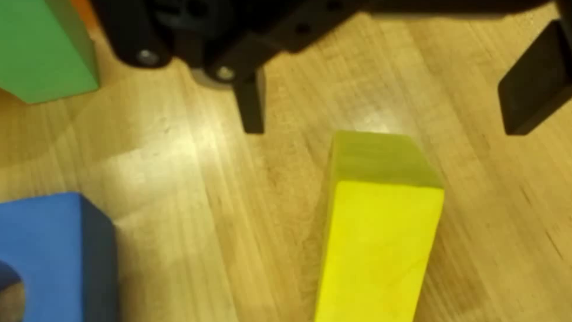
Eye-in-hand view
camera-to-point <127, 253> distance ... 20 centimetres
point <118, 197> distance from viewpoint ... 21 centimetres
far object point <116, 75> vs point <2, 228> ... Point <116, 75>
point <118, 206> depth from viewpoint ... 21 centimetres
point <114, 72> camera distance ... 24 centimetres
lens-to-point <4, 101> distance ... 23 centimetres
